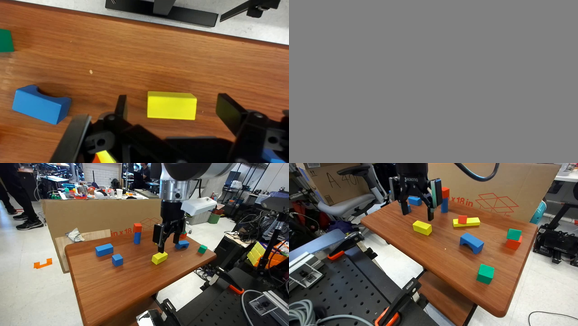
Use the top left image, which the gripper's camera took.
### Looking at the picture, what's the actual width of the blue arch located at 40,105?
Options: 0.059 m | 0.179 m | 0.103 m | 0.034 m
0.034 m

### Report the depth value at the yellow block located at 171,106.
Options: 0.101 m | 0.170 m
0.170 m

